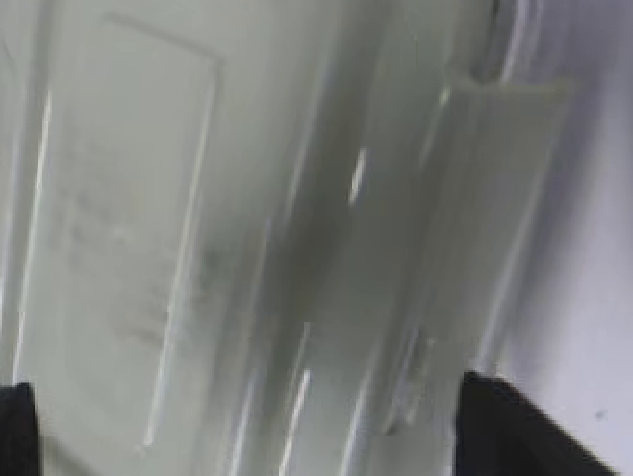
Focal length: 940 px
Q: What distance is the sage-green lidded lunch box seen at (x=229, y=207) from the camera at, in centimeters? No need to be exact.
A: 14 centimeters
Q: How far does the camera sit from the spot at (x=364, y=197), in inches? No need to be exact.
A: 5 inches
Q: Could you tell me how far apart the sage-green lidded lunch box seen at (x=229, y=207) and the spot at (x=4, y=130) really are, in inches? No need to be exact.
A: 2 inches
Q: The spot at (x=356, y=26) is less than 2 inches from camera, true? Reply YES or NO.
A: NO
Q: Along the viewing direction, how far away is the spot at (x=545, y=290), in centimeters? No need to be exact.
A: 17 centimeters
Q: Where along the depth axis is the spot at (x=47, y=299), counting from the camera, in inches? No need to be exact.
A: 7 inches
